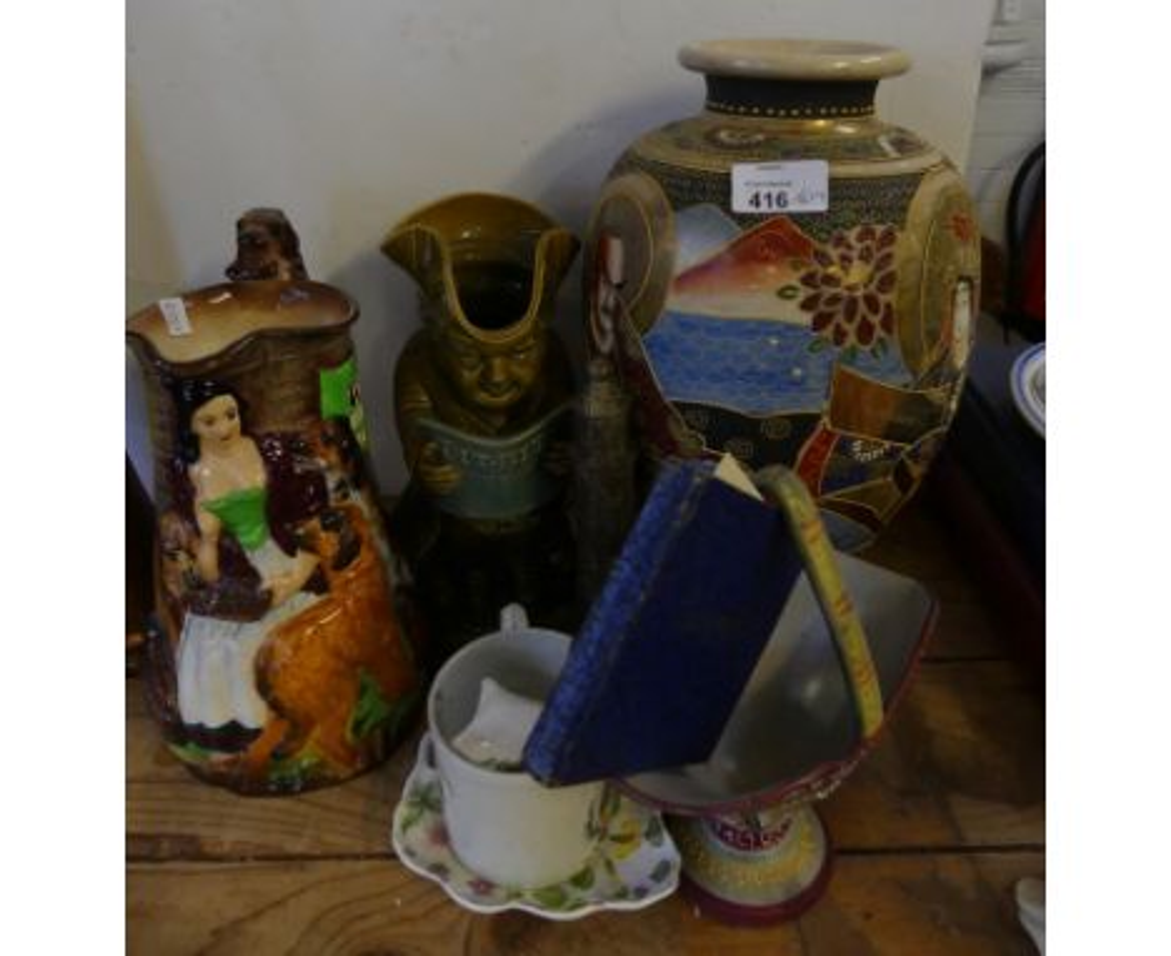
object length the floral saucer at (586, 892) = 0.131m
the brown ceramic jug at (268, 541) end-to-end length = 0.245m
the brown ceramic jug at (268, 541) camera depth = 0.696m
viewer distance to the blue book at (669, 634) = 0.592m
the floral saucer at (586, 892) camera range = 0.692m
